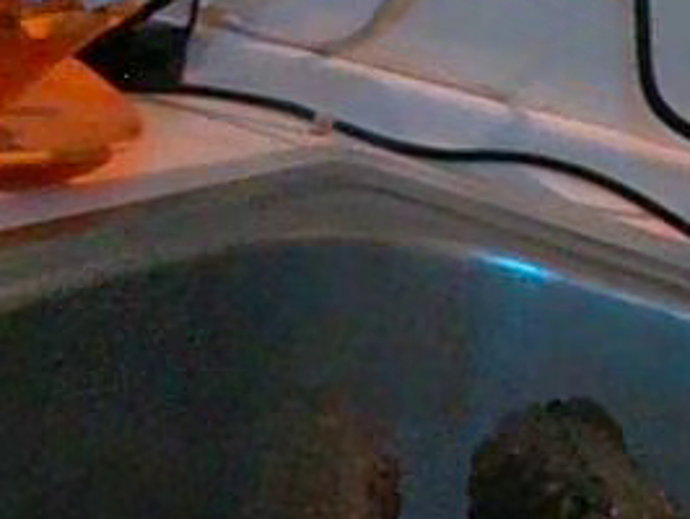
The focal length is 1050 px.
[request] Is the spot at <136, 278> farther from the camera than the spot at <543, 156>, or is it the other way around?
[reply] the spot at <543, 156>
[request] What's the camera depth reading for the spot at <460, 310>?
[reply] around 0.435 m
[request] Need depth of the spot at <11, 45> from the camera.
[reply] around 0.381 m
